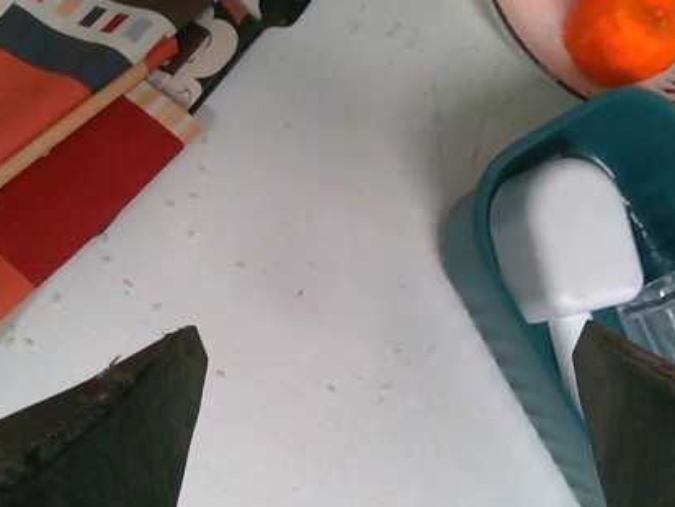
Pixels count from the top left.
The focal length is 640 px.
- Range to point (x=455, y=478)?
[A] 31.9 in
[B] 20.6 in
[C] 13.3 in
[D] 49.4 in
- [C]
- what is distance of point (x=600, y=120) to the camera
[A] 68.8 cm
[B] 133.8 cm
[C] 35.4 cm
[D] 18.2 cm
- [C]
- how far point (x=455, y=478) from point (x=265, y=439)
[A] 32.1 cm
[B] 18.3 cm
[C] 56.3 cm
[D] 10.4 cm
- [D]
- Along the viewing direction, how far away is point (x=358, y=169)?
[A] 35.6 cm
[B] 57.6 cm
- [A]
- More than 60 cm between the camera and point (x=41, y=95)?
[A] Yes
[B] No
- [B]
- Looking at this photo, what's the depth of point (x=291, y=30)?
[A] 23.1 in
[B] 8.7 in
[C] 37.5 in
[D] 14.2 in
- [D]
